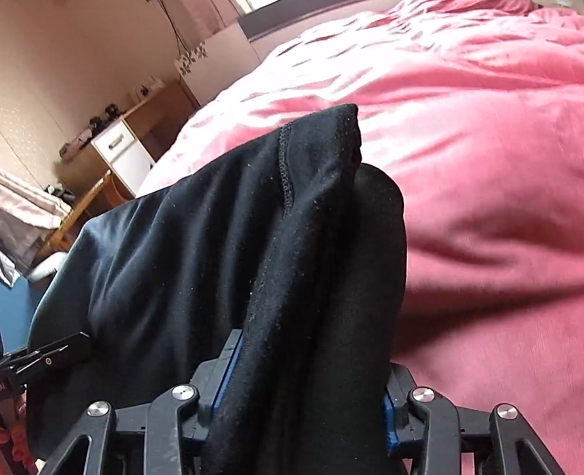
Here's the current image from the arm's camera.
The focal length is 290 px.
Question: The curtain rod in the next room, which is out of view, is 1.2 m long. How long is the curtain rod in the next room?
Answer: The curtain rod in the next room is 1.2 m long.

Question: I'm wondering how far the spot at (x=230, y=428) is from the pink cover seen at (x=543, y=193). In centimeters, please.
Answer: 20.9

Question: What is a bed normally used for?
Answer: Sleeping or resting.

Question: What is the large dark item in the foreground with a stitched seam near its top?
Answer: It is a piece of black fabric.

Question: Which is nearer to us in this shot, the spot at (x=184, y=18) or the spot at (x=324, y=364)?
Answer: spot at (x=324, y=364)

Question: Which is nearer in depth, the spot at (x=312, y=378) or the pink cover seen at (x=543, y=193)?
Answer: spot at (x=312, y=378)

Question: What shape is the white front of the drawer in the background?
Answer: The drawer front is rectangular.

